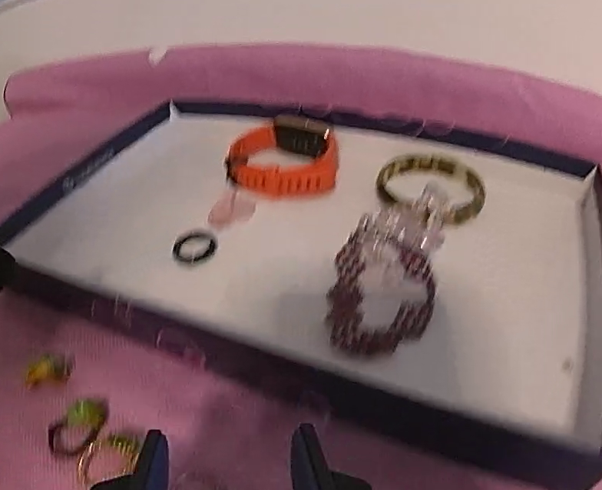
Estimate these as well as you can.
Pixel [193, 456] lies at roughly 14.7 cm from the camera.
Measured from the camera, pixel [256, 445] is 15.1 cm away.
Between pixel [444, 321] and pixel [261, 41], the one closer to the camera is pixel [444, 321].
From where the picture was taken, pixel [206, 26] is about 40.9 cm away.
